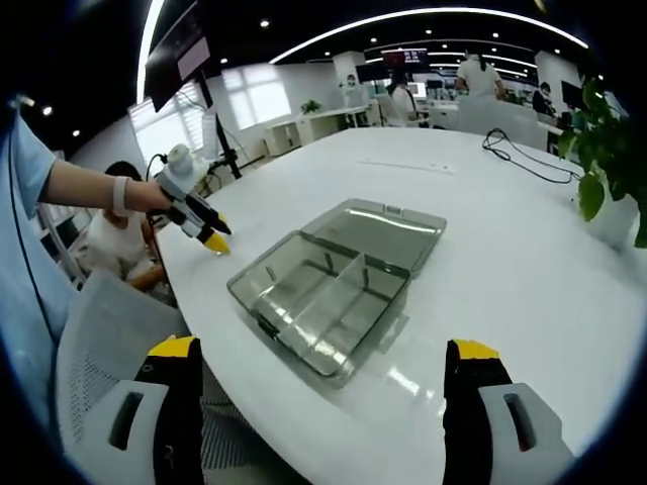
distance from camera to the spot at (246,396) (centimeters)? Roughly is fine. Estimated at 16 cm.
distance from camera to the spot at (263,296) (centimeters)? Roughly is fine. Estimated at 26 cm.
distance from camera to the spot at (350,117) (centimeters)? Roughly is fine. Estimated at 339 cm.
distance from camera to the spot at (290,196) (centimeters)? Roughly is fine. Estimated at 49 cm.
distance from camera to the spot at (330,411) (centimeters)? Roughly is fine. Estimated at 14 cm.
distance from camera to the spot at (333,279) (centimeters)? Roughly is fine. Estimated at 25 cm.
